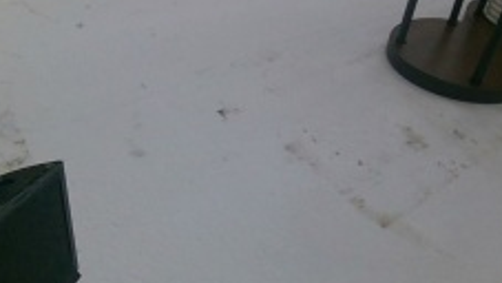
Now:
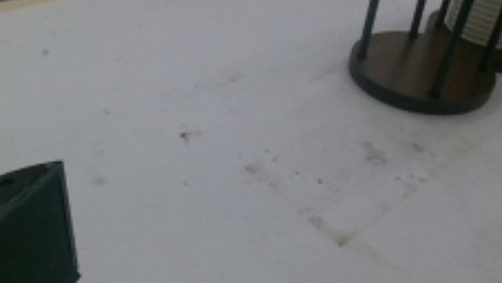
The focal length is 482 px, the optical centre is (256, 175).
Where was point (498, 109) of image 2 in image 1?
out of view
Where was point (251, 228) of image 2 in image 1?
[292, 206]
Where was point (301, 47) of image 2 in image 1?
[338, 30]
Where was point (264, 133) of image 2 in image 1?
[302, 113]
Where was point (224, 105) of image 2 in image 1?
[261, 84]
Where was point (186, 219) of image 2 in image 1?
[227, 195]
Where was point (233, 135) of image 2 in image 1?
[271, 114]
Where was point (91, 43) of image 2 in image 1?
[126, 18]
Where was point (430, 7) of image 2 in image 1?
out of view
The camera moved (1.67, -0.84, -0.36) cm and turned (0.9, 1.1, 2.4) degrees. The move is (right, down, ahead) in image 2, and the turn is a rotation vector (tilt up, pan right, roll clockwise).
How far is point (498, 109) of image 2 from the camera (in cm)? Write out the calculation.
Match in image 1: out of view, so can't triangulate
Depth by eye ~ 34.1 cm
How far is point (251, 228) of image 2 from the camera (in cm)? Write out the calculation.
Match in image 1: (292, 206)
Lens distortion: small
Without the rotation = (292, 206) rotated by (-0.9, -1.1, -2.4) degrees = (284, 212)
Shift in x = 284 - 251 = 33 px
Pixels from centre = 284 - 256 = 28 px
Depth = (focal length * move right - pixels from centre * move ahead) / shift = (482 * 1.67 - 28 * (-0.36)) / 33 = (804.94 - (-10.08)) / 33 = 815.02 / 33 = 24.7 cm
